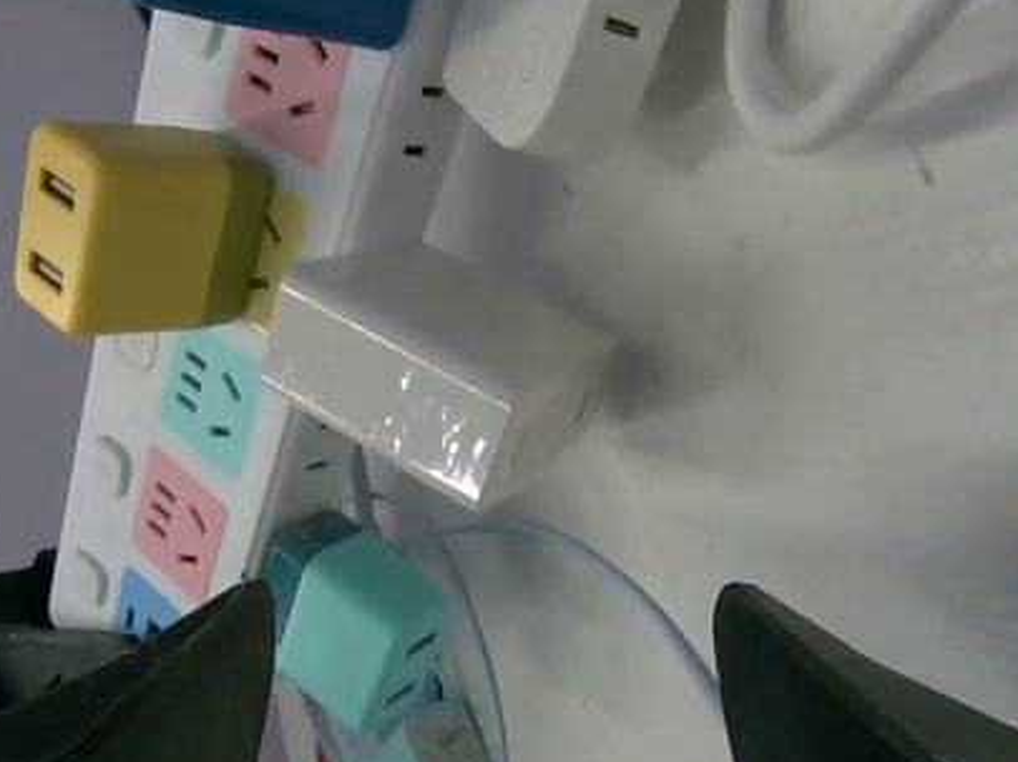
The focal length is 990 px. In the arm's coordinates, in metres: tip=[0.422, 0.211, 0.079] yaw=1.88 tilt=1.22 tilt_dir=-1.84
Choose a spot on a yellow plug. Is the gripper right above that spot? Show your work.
Yellow plug: at (144, 215)
Spot straight below the gripper: (836, 541)
Offset right in the image ≈ -0.092 m
Offset up in the image ≈ 0.053 m
Image right, in the arm's axes = (cos(yaw), sin(yaw)) = (cos(1.88), sin(1.88)) = (-0.304, 0.953)
Image up, in the arm's axes = (-sin(yaw), cos(yaw)) = (-0.953, -0.304)
Move = offset right × image right + offset up × image up = -0.092 × (-0.304, 0.953) + 0.053 × (-0.953, -0.304) = (-0.023, -0.104) m
New position = tip + move = (0.422, 0.211) + (-0.023, -0.104) = (0.399, 0.107) m
Distance to move = √((-0.023)² + (-0.104)²) = 0.107 m
Lined up (within 0.02 m)? 0.107 ≥ 0.02, so no
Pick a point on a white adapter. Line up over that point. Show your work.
White adapter: at (423, 358)
Spot straight below the gripper: (836, 541)
Offset right in the image ≈ -0.047 m
Offset up in the image ≈ 0.029 m
Image right, in the arm's axes = (cos(yaw), sin(yaw)) = (cos(1.88), sin(1.88)) = (-0.304, 0.953)
Image up, in the arm's axes = (-sin(yaw), cos(yaw)) = (-0.953, -0.304)
Move = offset right × image right + offset up × image up = -0.047 × (-0.304, 0.953) + 0.029 × (-0.953, -0.304) = (-0.013, -0.054) m
New position = tip + move = (0.422, 0.211) + (-0.013, -0.054) = (0.409, 0.157) m
Distance to move = √((-0.013)² + (-0.054)²) = 0.056 m
Already lined up (within 0.02 m)? 0.056 ≥ 0.02, so no
